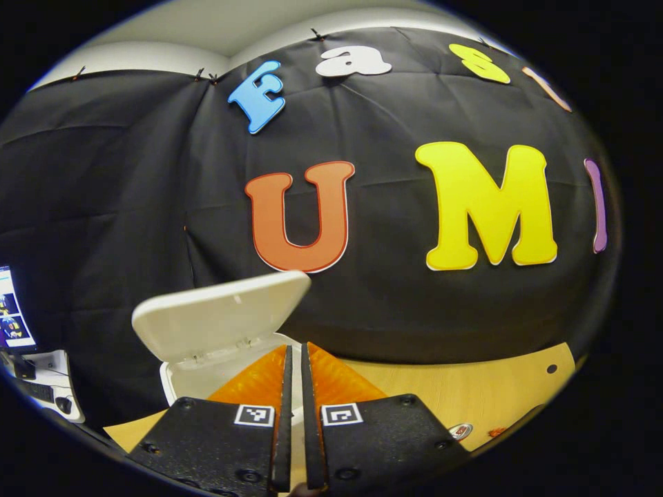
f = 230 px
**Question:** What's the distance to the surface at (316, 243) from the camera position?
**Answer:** roughly 0.507 m

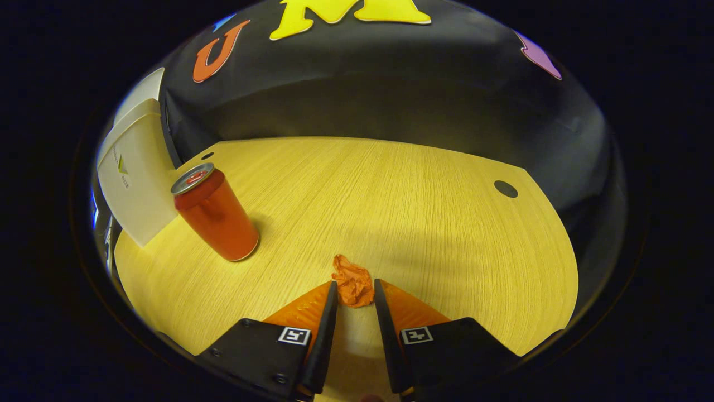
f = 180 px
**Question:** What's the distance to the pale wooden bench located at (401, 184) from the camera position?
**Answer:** roughly 0.259 m

